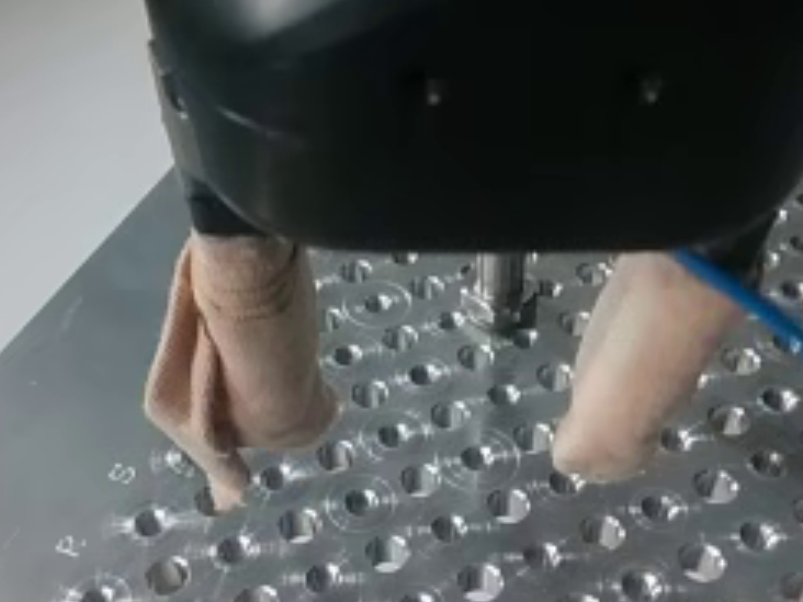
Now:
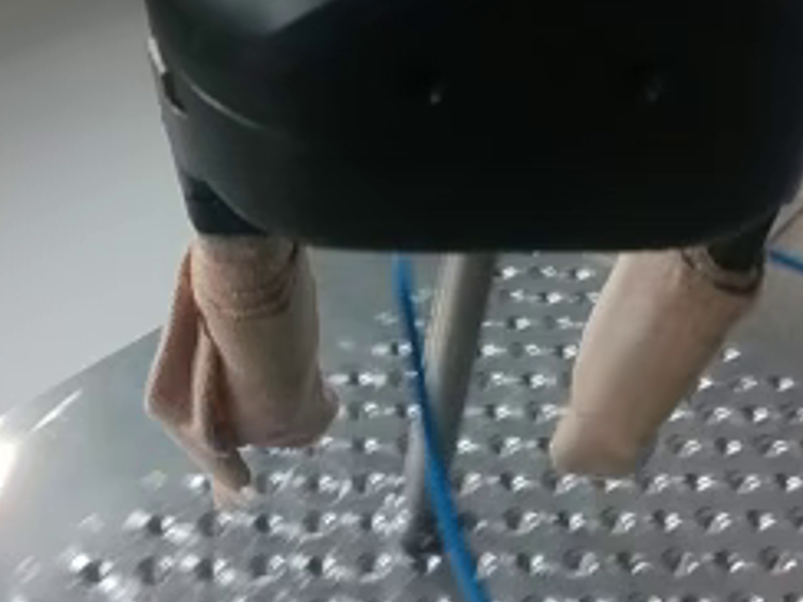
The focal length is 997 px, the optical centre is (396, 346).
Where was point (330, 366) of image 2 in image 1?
hidden
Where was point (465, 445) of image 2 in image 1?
hidden
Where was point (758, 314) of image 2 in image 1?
hidden
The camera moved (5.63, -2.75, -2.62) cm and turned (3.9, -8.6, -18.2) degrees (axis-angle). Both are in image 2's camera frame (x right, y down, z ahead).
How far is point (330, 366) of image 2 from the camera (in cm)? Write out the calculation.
Match in image 1: hidden, so can't triangulate
Depth by eye ~ 32.0 cm
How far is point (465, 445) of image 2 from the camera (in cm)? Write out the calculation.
Match in image 1: hidden, so can't triangulate
Depth by eye ~ 30.2 cm
